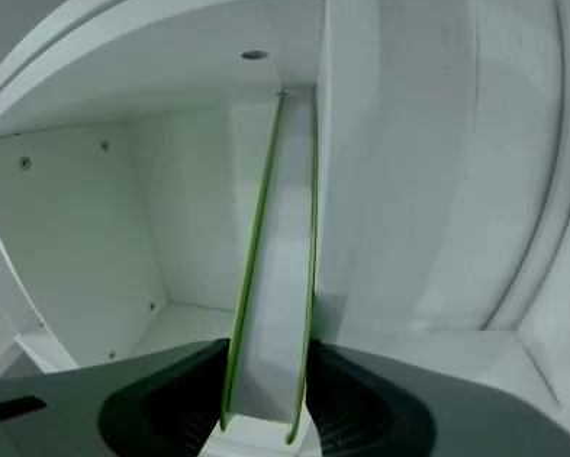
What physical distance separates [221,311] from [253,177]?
0.971 ft

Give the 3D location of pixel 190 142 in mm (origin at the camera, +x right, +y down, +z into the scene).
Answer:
(-141, -130, 301)

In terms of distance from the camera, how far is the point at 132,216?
13.26 inches

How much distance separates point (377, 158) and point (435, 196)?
11.1cm

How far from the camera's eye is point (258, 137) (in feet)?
0.952

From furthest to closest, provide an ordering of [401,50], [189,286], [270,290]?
1. [189,286]
2. [401,50]
3. [270,290]

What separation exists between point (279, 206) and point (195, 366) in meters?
0.085

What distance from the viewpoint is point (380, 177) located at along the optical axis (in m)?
0.302

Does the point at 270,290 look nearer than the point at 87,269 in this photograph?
Yes

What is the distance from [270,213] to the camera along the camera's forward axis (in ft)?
0.386

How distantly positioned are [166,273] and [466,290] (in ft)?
2.011

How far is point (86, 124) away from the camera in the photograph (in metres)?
0.216

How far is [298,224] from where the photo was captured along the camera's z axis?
0.113m

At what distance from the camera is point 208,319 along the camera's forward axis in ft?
1.368

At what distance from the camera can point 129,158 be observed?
12.32 inches

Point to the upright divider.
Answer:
[343, 145]

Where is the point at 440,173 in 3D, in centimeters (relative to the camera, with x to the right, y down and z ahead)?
(23.0, -8.0, 28.6)

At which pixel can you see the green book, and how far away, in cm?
[276, 274], 10.7 cm
